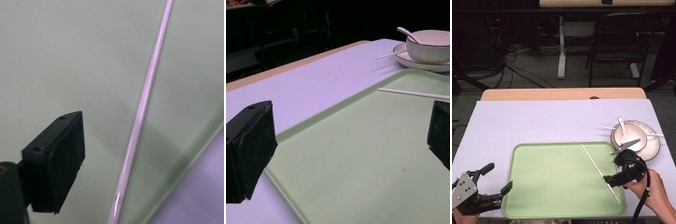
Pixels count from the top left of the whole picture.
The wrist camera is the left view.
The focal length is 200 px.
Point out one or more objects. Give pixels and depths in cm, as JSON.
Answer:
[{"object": "chopstick", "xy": [143, 116], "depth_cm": 16.1}]

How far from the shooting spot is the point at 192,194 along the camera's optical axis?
0.480ft

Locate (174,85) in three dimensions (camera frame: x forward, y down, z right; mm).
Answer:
(161, -22, 51)

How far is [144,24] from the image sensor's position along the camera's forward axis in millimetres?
175

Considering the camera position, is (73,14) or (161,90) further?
(73,14)

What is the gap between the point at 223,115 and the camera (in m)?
0.14

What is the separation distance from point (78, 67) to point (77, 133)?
0.10m

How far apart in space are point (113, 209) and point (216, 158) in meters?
0.09

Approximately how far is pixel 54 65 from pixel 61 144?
0.13 meters

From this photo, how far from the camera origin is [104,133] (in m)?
0.17

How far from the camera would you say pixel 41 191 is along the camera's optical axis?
0.224 feet

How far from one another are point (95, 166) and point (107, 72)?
0.08 m

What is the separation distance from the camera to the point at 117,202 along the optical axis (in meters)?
0.15

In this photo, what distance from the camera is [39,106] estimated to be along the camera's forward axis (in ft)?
0.59

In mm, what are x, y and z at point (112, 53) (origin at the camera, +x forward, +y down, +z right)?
(176, -50, 1)

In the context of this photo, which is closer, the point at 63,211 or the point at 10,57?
the point at 63,211

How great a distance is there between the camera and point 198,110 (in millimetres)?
153

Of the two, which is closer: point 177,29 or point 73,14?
point 177,29
